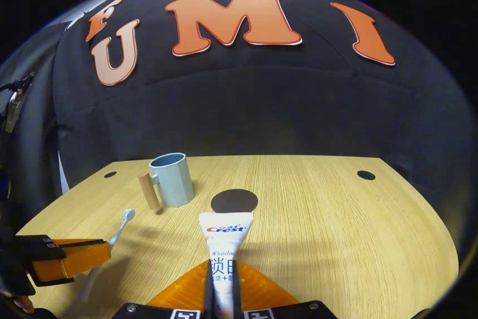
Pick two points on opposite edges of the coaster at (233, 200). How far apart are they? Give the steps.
Real span ≈ 9.1 cm
Edge pixels: (210, 201), (257, 200)
Apparent span = √((257 − 210)² + (201 − 200)²) = 47 px
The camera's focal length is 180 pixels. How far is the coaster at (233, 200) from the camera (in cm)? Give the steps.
Distance from the camera = focal length × real span ÷ apparent span = 180 × 9.1 ÷ 47 = 34.9 cm
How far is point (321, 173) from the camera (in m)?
0.388
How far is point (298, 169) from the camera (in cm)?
42.6
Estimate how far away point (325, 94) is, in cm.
34.7
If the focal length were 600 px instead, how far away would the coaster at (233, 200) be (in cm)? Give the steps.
Distance from the camera = focal length × real span ÷ apparent span = 600 × 9.1 ÷ 47 = 116.2 cm
